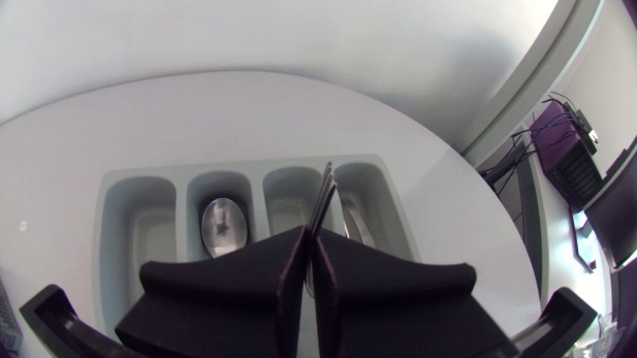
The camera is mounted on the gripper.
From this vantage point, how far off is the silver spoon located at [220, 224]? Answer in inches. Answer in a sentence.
Seen from the camera, the silver spoon located at [220, 224] lies at a depth of 7.6 inches.
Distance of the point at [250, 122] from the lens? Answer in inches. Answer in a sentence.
Along the camera's viewing axis, the point at [250, 122] is 11.8 inches out.
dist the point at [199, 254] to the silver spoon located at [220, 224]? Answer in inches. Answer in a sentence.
Between the point at [199, 254] and the silver spoon located at [220, 224], the distance is 1.3 inches.
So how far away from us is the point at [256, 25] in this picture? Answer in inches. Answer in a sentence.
The camera's distance to the point at [256, 25] comes out to 12.2 inches.
